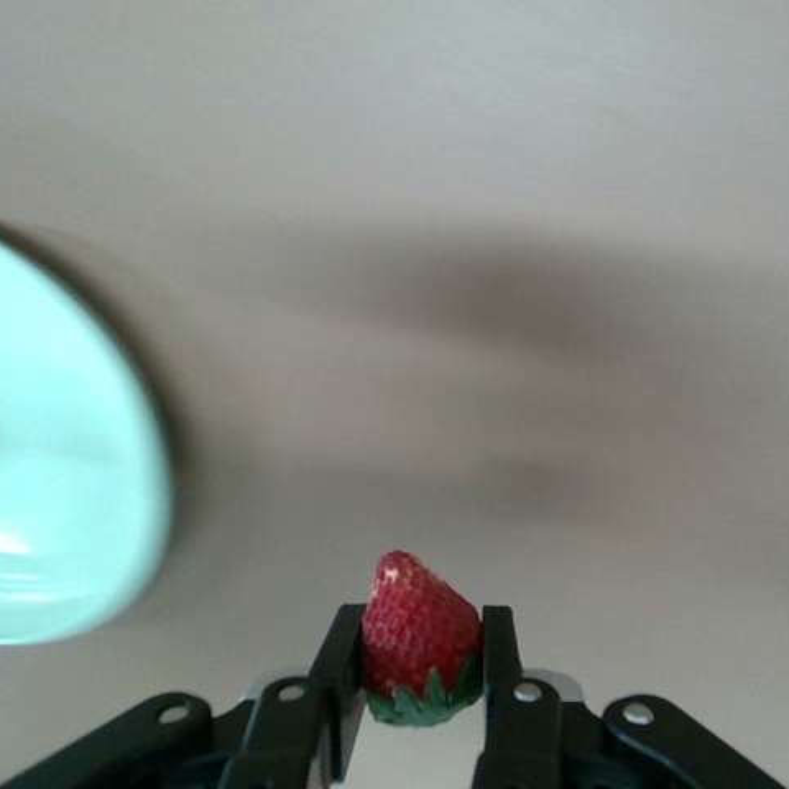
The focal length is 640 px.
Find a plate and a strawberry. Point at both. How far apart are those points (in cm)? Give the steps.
Plate: at (32, 493), depth ≈ 28.4 cm
Strawberry: at (421, 630), depth ≈ 13.8 cm
Difference in the image plane ≈ 18.5 cm
Depth difference = 28.4 − 13.8 = 14.6 cm
Distance = √(difference in the image plane² + depth difference²) = √(18.5² + 14.6²) = 23.6 cm
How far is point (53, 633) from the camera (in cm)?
29.4
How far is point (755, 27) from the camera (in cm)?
20.3
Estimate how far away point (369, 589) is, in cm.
29.8
